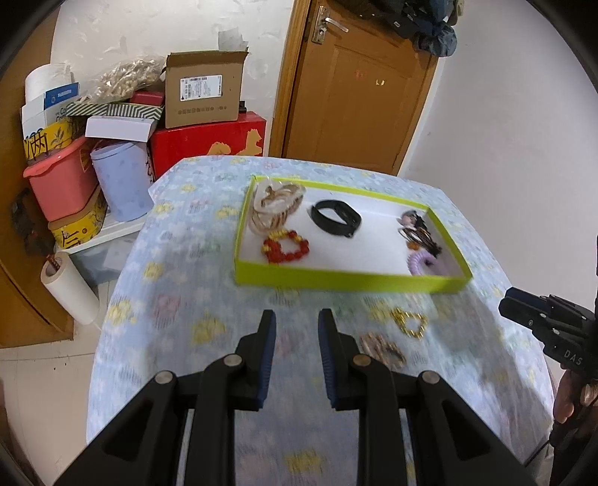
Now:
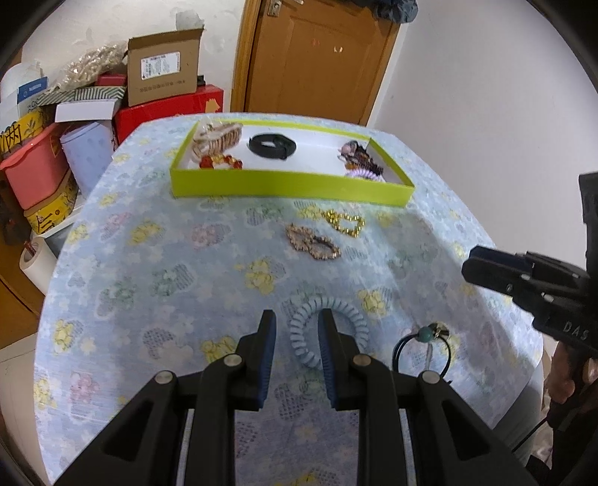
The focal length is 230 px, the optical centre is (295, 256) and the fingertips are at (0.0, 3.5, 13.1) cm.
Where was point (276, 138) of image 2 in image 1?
[338, 205]
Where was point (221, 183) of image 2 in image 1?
[292, 279]
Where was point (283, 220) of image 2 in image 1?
[356, 323]
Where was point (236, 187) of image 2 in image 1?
[308, 283]
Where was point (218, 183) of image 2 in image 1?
[289, 279]
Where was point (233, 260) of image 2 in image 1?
[311, 374]
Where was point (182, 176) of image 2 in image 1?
[249, 269]
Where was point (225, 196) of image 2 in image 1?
[294, 288]
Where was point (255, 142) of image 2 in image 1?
[319, 212]
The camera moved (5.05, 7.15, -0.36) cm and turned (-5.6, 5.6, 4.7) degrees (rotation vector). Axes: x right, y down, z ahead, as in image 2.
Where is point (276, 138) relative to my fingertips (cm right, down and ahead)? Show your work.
Same point in image 1: (338, 205)
Lens distortion: too large to triangulate
Depth by eye ≈ 30.1 cm
Right of the camera ≈ -2.9 cm
Down from the camera ≈ -17.1 cm
From the fingertips = (right, down, depth) − fingertips = (-2.9, -17.1, 30.1) − (0.0, 3.5, 13.1) = (-2.9, -20.6, 17.0) cm
If I closed now, would that point be between the fingertips? no
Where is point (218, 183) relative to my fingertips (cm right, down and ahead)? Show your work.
Same point in image 1: (289, 279)
Lens distortion: too large to triangulate
Depth by eye ≈ 20.5 cm
Right of the camera ≈ -7.5 cm
Down from the camera ≈ -7.0 cm
From the fingertips = (right, down, depth) − fingertips = (-7.5, -7.0, 20.5) − (0.0, 3.5, 13.1) = (-7.5, -10.5, 7.4) cm
If I closed now, would that point be between the fingertips? no
